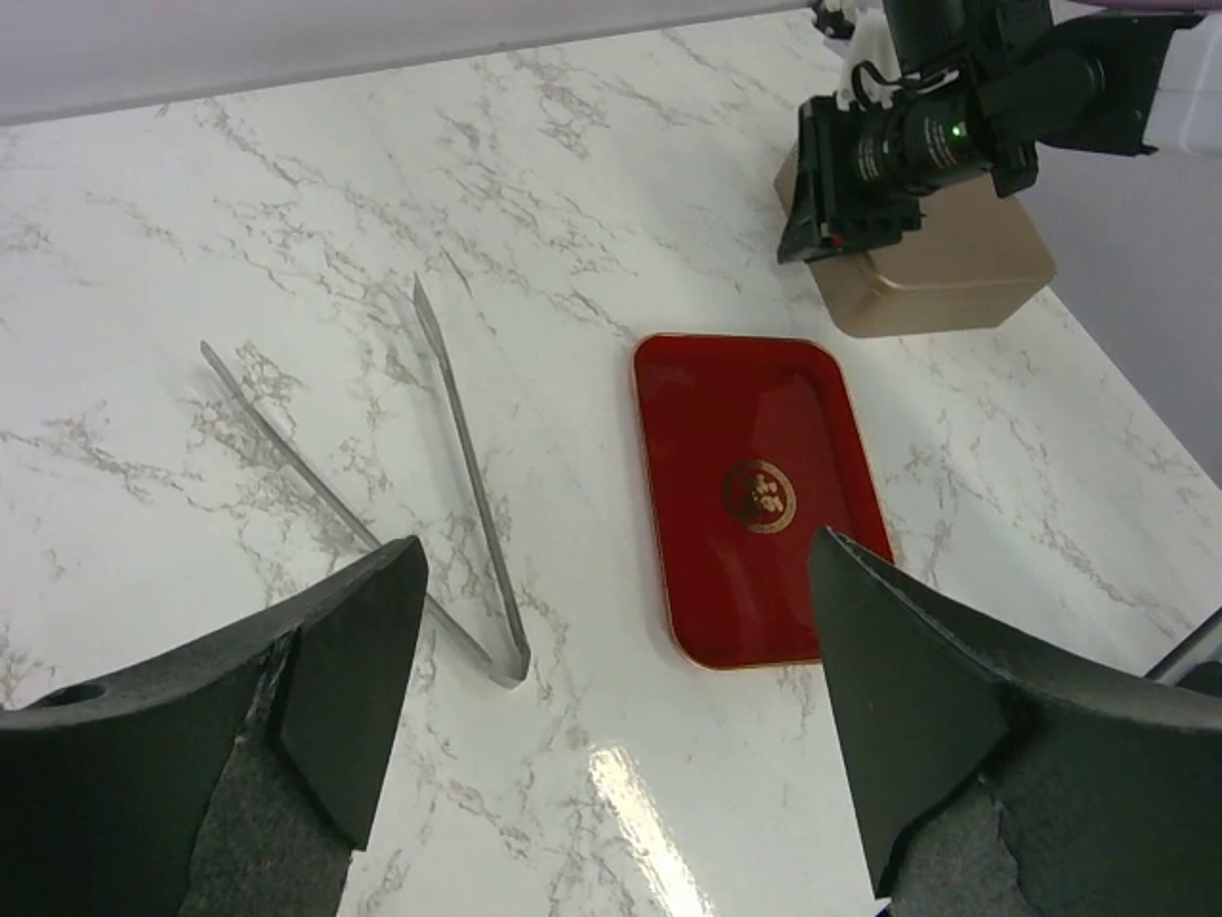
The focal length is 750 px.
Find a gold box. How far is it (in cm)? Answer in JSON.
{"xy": [946, 268], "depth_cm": 57.2}
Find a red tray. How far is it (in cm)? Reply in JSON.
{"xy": [764, 488], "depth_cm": 52.4}
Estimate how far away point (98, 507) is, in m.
0.414
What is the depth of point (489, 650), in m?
0.433
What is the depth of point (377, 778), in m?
0.120
